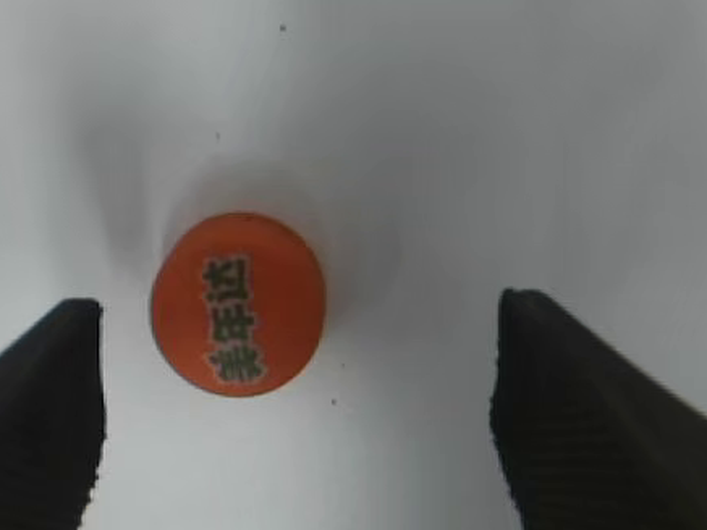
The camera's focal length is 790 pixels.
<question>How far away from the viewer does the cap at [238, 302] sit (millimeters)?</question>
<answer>Estimated at 121 millimeters.</answer>
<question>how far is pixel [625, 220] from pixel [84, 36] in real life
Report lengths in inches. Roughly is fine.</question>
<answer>Somewhere around 4 inches.</answer>
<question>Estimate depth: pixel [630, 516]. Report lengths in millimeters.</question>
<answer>Close to 81 millimeters.</answer>
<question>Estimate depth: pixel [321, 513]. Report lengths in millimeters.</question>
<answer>About 148 millimeters from the camera.</answer>
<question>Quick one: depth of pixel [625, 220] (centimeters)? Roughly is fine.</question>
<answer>The depth is 13 centimeters.</answer>
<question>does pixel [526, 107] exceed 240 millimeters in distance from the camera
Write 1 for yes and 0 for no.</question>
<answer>0</answer>
